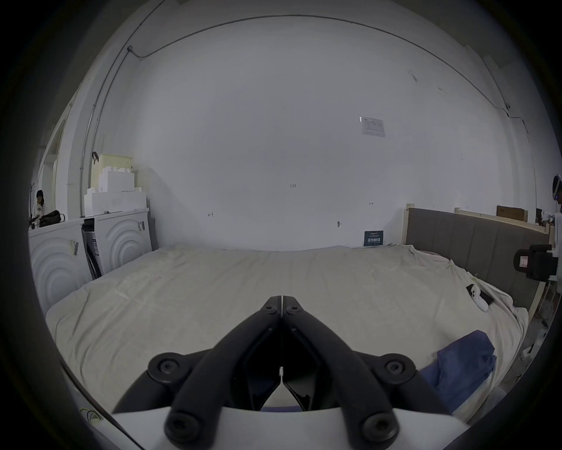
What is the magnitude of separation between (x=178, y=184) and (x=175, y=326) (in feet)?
3.936

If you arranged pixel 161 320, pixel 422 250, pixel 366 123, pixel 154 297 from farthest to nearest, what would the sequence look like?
pixel 366 123, pixel 422 250, pixel 154 297, pixel 161 320

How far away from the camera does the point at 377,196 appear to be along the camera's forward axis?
1.147 meters

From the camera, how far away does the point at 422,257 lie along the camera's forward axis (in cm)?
75.8

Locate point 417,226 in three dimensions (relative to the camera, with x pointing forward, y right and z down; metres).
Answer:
(0.937, 0.982, 0.006)

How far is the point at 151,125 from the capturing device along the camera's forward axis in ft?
3.712

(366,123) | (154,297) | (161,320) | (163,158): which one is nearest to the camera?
(161,320)

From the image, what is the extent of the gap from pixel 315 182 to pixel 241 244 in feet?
2.378

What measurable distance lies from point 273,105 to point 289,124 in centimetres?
22.5

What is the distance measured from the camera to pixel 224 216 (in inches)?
48.38

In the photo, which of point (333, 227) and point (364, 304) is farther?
point (333, 227)

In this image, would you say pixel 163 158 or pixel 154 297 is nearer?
pixel 154 297

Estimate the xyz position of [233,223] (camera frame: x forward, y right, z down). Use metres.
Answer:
(1.233, -0.367, -0.016)

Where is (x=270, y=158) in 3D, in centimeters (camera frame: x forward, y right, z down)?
(115.0, -8.0, -48.6)

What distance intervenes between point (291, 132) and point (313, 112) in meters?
0.259

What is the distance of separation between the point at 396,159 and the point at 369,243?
743 millimetres

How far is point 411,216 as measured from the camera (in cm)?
101.7

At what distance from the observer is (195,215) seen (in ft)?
4.070

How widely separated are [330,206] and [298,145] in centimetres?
51.3

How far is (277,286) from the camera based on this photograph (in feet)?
2.140

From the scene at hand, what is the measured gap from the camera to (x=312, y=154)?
3.704 ft

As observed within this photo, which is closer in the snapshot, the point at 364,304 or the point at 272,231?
the point at 364,304

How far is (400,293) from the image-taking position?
0.508 m
